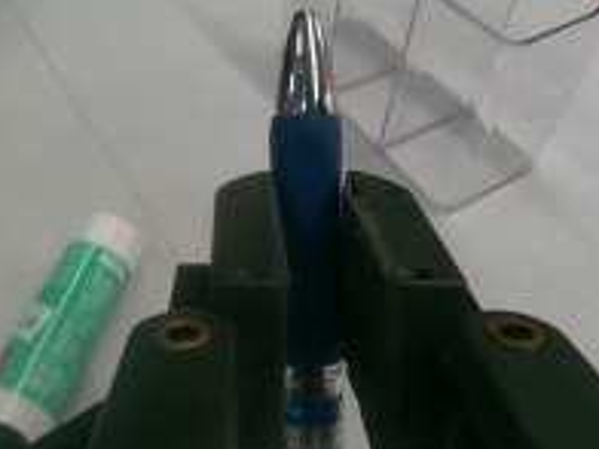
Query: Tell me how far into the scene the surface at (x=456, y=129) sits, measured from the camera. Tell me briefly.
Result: Looks like 25.1 centimetres.
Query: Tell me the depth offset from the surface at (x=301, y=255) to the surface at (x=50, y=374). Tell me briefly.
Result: About 9.9 centimetres.
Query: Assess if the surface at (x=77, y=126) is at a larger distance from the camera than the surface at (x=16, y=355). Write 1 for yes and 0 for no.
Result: 1
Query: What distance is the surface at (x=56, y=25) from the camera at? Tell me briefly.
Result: It's roughly 33.5 centimetres from the lens.
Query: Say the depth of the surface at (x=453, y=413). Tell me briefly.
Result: Somewhere near 7.3 centimetres.
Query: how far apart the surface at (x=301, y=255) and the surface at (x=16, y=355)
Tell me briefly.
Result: It's about 13.4 centimetres.
